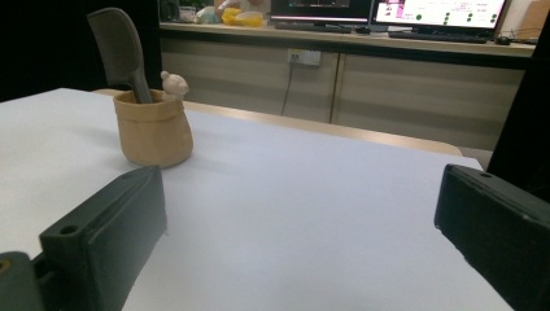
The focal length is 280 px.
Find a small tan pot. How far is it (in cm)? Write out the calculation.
Location: (155, 135)
Edges: (120, 133), (186, 122)
Size in the image = √((186 - 120)² + (133 - 122)²) = 67 px
True size ≈ 7.5 cm
Distance from the camera = focal length · true size / size in the image = 280 · 7.5 / 67 = 31.3 cm
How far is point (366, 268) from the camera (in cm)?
21.3
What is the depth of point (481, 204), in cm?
7.2
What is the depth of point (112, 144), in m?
0.385
